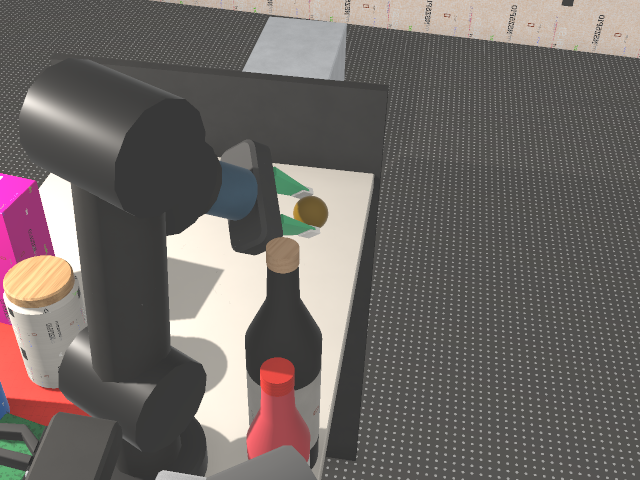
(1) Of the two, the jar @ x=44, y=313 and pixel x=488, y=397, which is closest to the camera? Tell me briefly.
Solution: The jar @ x=44, y=313 is nearer the lens.
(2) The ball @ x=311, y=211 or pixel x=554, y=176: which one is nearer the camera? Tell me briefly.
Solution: The ball @ x=311, y=211, I think.
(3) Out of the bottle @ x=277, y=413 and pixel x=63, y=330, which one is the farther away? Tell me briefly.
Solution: Pixel x=63, y=330 is deeper.
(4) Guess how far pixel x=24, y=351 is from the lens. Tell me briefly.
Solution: The camera is 912 mm from pixel x=24, y=351.
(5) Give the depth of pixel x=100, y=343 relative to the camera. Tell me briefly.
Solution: Depth: 707 mm.
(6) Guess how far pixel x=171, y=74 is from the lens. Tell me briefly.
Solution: Roughly 1262 mm.
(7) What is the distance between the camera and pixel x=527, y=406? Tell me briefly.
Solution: Depth: 1969 mm.
